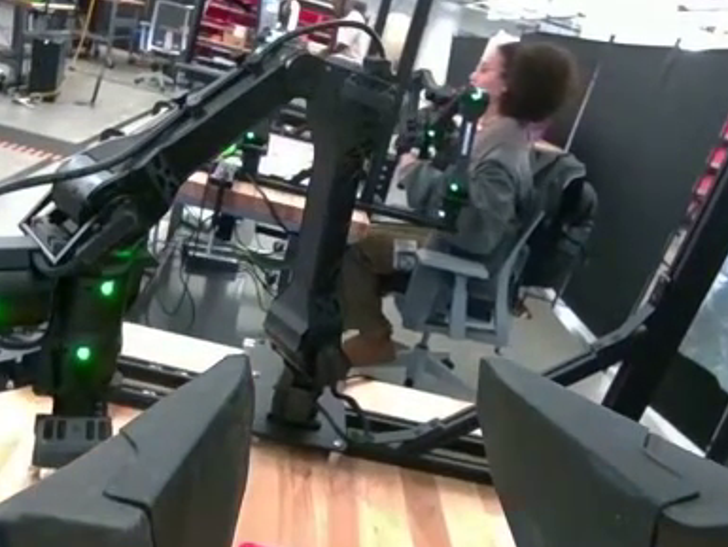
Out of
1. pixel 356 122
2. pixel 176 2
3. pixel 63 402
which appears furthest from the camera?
pixel 176 2

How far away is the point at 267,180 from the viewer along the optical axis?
1.809 meters

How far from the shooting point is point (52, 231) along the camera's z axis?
42.9 cm

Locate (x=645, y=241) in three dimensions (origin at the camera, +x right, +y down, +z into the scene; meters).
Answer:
(1.503, -0.172, 3.398)

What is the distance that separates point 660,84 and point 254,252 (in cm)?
247.1

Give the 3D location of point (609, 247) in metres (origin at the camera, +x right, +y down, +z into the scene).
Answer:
(1.412, -0.153, 3.650)

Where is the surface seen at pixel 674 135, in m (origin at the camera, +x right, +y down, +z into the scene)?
(1.636, -0.732, 3.369)

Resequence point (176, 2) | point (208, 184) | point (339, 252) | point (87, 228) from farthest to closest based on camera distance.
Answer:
point (176, 2) > point (208, 184) > point (339, 252) > point (87, 228)

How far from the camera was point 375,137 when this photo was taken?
567 mm

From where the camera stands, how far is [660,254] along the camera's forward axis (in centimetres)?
328.8

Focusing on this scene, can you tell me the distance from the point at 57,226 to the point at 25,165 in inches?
162.41

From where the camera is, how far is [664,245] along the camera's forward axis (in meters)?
3.285

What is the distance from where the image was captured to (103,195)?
0.424 metres

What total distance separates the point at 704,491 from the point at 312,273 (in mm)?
574

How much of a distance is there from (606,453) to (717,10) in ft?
17.237

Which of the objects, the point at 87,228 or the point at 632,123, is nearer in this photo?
the point at 87,228

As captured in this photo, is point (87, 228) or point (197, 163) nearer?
point (87, 228)

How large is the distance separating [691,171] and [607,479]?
3575mm

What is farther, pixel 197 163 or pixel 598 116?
pixel 598 116

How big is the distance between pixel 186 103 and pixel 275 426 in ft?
1.255

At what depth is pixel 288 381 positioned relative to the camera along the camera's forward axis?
69.6cm

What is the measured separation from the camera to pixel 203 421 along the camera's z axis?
0.075 meters

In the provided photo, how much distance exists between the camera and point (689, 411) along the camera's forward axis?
2.805m
